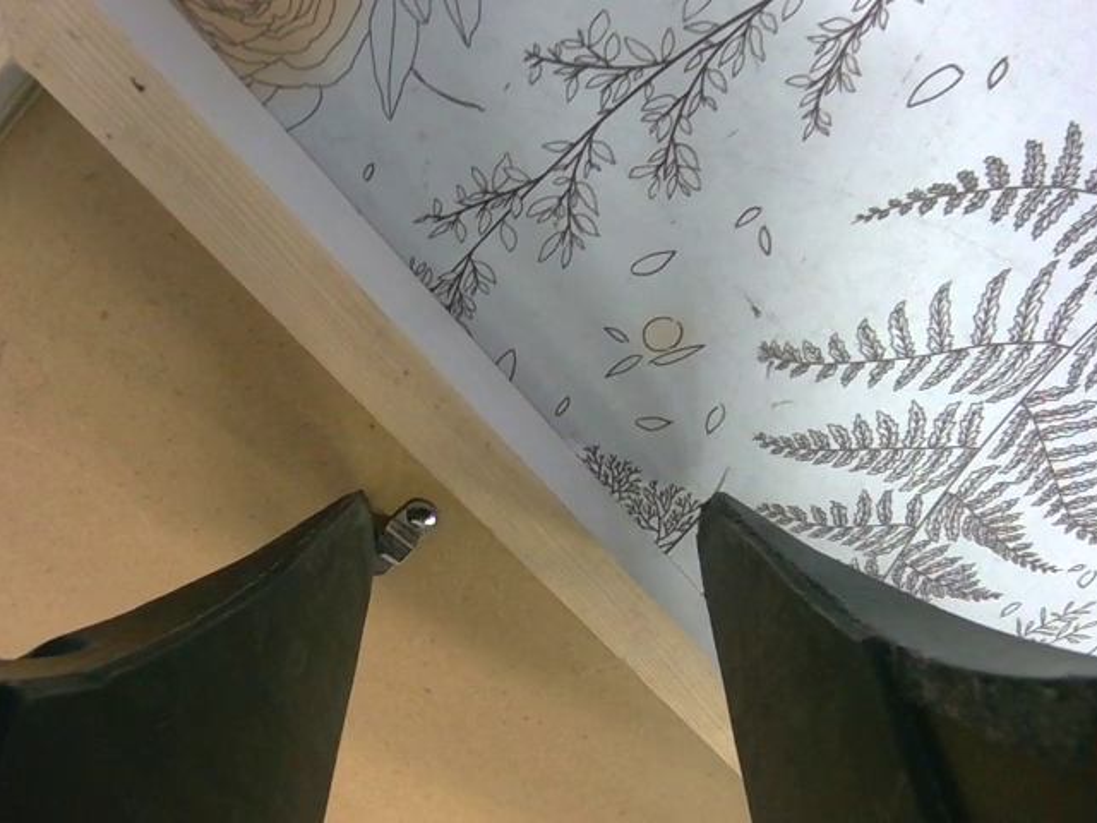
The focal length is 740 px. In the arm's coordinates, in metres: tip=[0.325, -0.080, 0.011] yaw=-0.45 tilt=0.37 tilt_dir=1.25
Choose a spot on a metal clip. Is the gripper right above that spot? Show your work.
Metal clip: pixel (408, 523)
Where the gripper would land: (535, 511)
Error right in the image ≈ -0.026 m
Error up in the image ≈ -0.002 m
Image right, in the arm's axes = (cos(yaw), sin(yaw)) = (cos(-0.45), sin(-0.45)) = (0.900, -0.435)
Image up, in the arm's axes = (-sin(yaw), cos(yaw)) = (0.435, 0.900)
Move = error right · image right + error up · image up = -0.026 · (0.900, -0.435) + (-0.002) · (0.435, 0.900) = (-0.024, 0.010) m
Target = tip + move = (0.325, -0.080) + (-0.024, 0.010) = (0.301, -0.070) m
Length of the move = √((-0.024)² + 0.010²) = 0.026 m
Lined up (within 0.02 m)? 0.026 ≥ 0.02, so no
